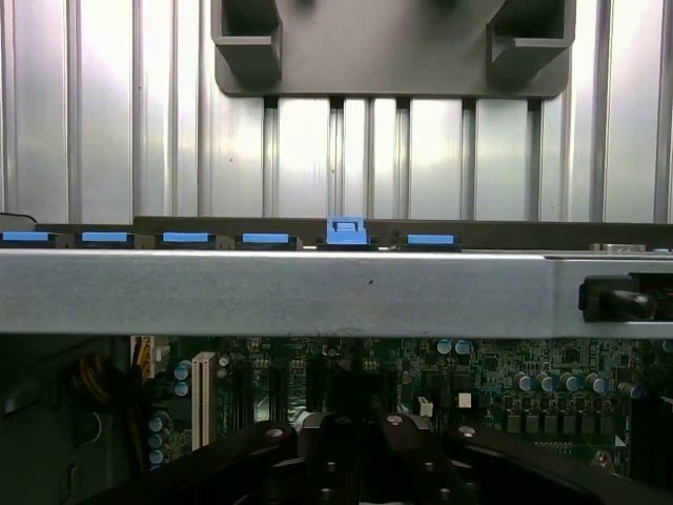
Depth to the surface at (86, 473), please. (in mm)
190 mm
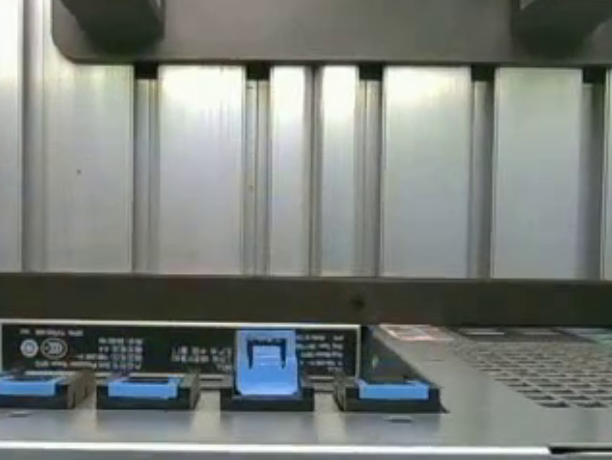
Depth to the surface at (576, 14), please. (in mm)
250 mm
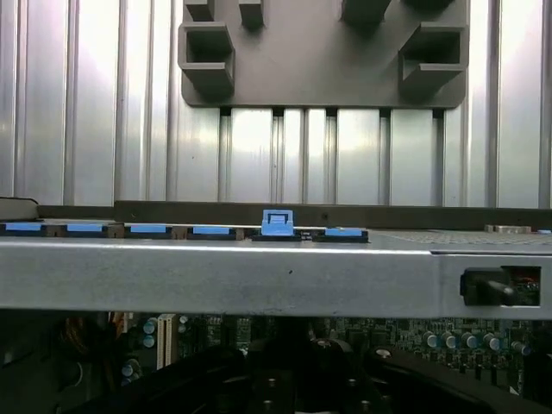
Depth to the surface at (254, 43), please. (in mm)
253 mm
